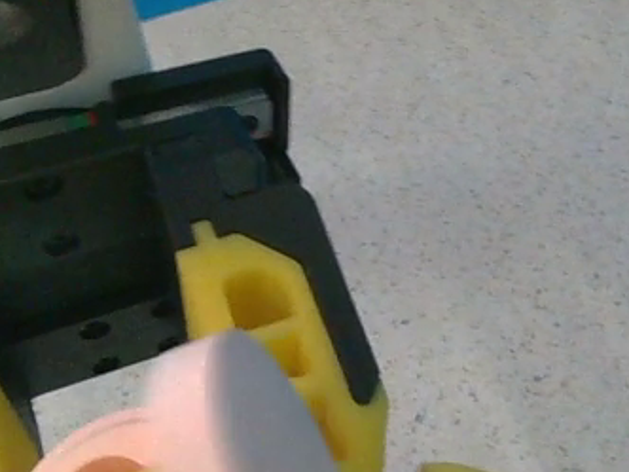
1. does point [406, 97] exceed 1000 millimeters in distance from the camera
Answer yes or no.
No.
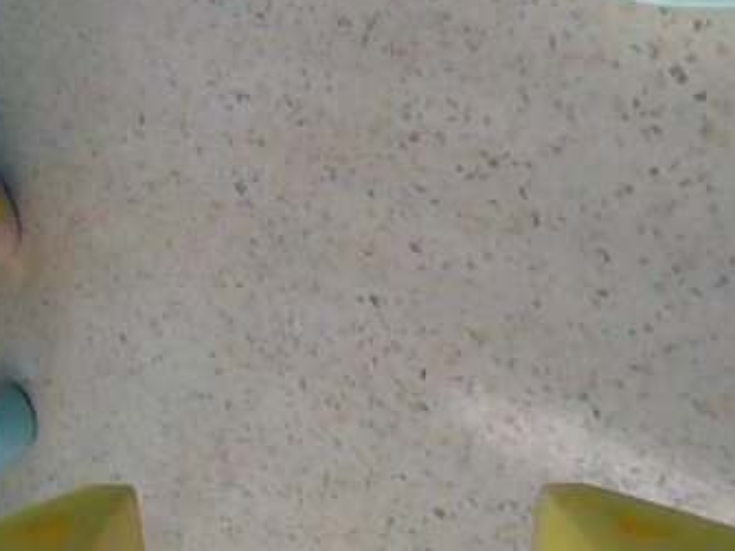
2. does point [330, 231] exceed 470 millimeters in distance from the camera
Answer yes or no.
No.
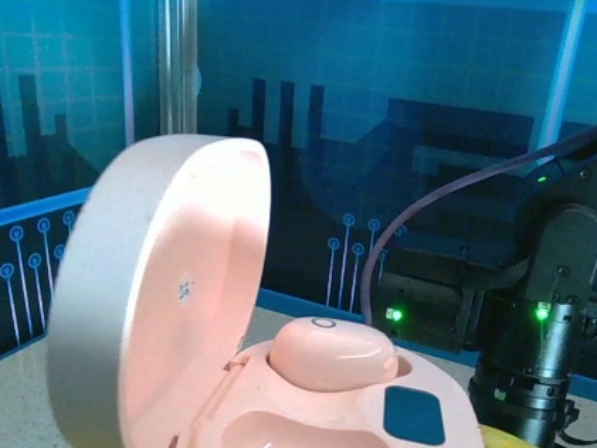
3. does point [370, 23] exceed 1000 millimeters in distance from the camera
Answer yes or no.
No.
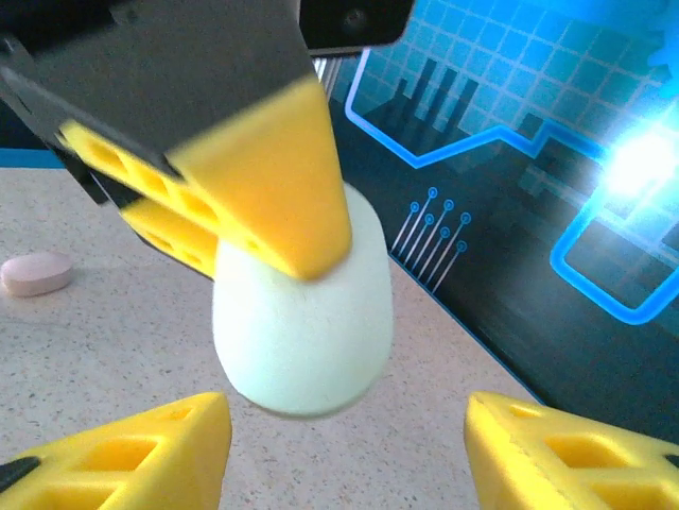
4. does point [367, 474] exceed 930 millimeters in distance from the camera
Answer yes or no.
No.
